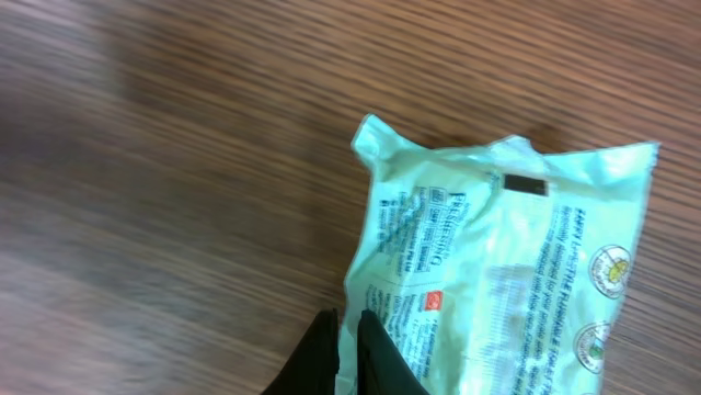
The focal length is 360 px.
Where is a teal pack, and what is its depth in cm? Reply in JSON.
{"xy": [487, 274], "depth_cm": 10.6}
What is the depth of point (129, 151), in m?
0.117
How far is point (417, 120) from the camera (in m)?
0.114
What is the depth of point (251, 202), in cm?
11.7
